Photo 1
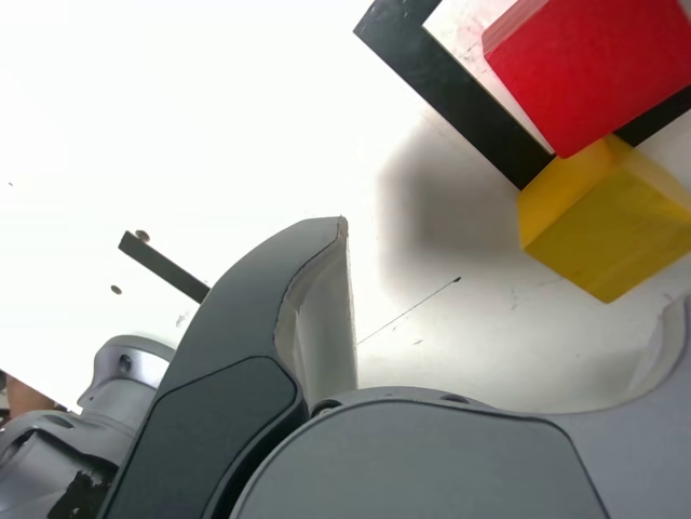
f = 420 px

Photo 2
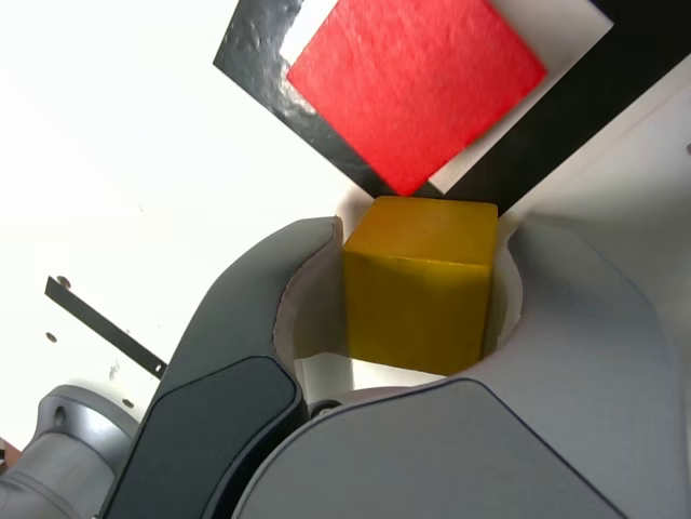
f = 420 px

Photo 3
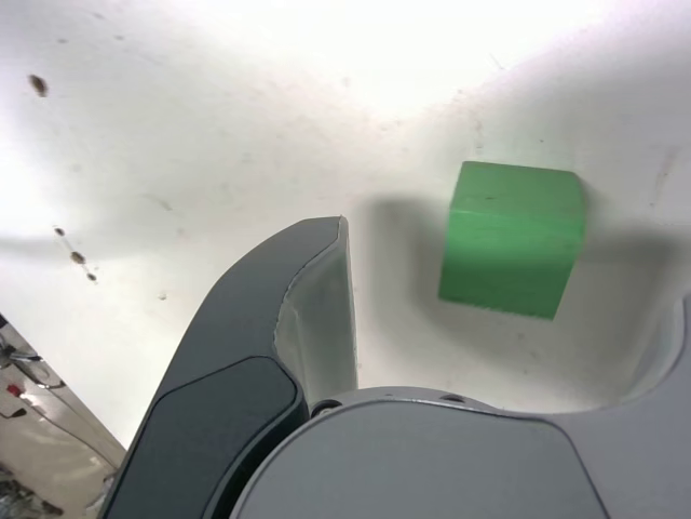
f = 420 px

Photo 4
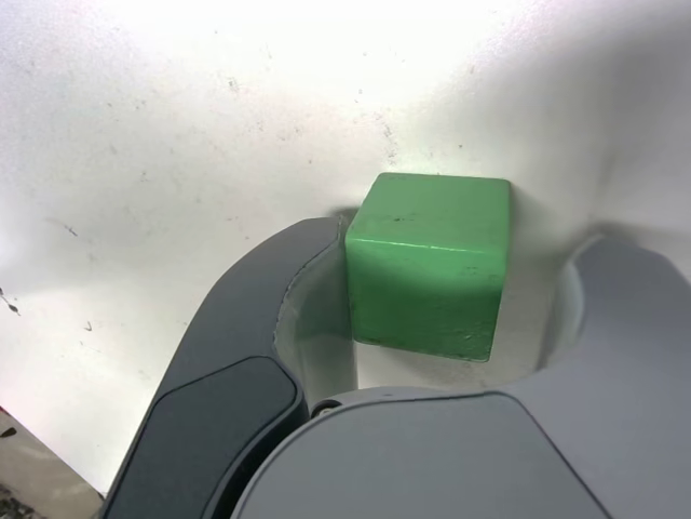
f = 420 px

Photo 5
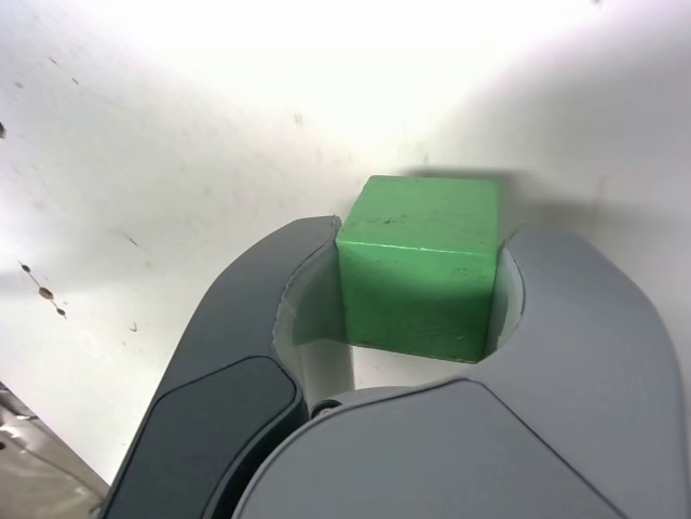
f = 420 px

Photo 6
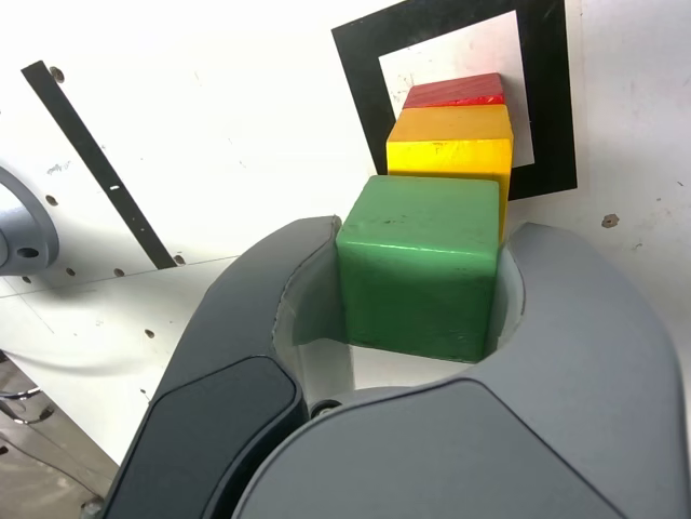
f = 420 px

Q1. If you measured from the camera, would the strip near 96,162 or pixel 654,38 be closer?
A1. Pixel 654,38.

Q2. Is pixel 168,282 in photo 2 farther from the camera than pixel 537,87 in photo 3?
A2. Yes.

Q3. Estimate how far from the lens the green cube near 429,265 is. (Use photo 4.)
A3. 10.4 centimeters.

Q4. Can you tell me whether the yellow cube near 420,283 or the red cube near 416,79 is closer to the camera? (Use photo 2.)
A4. The red cube.

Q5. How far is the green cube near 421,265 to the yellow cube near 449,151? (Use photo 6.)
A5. 4.8 centimeters.

